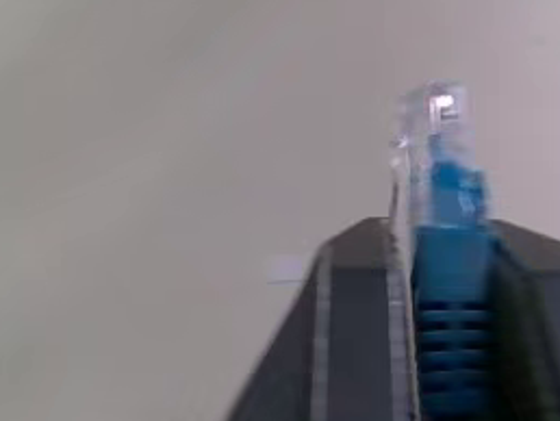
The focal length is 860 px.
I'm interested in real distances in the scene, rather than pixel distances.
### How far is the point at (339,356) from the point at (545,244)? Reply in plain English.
The distance is about 2.8 centimetres.

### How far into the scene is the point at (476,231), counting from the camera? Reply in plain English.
It's roughly 8.7 centimetres from the lens.

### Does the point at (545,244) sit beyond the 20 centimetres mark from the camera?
No.

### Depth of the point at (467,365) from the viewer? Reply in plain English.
It's 8.1 centimetres away.

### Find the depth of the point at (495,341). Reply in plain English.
8.1 centimetres, roughly.

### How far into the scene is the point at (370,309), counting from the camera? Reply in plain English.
About 7.4 centimetres from the camera.

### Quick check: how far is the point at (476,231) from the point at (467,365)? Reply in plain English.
Roughly 1.4 centimetres.

